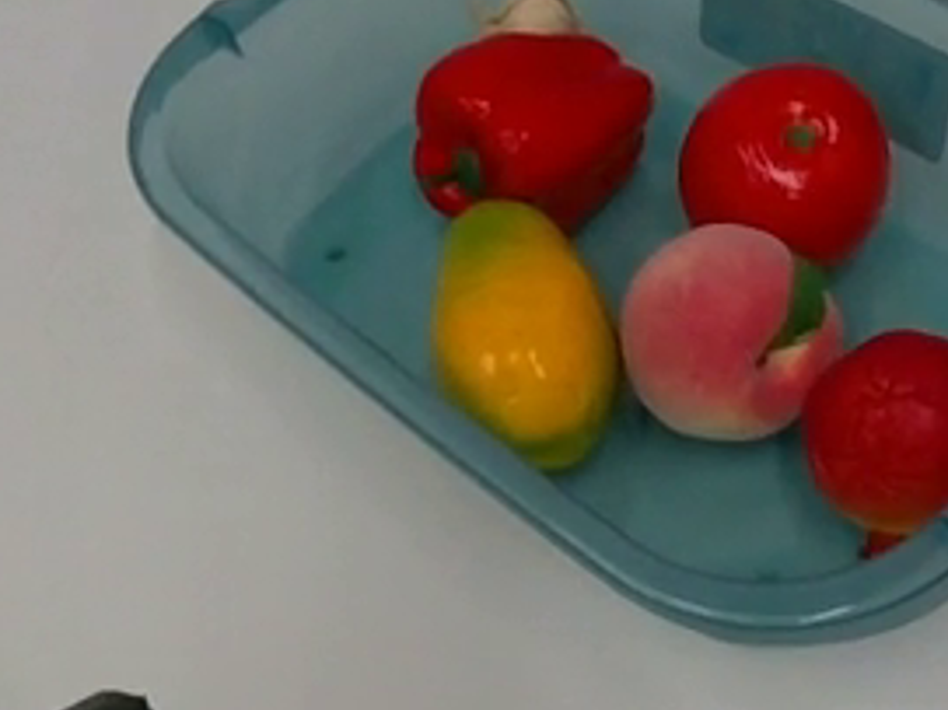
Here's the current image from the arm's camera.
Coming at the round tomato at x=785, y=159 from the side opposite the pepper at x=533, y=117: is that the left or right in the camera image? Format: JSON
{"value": "right"}
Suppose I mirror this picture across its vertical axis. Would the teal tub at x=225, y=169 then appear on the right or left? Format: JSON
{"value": "right"}
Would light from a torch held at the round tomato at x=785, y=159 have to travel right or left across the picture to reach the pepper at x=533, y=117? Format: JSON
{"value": "left"}
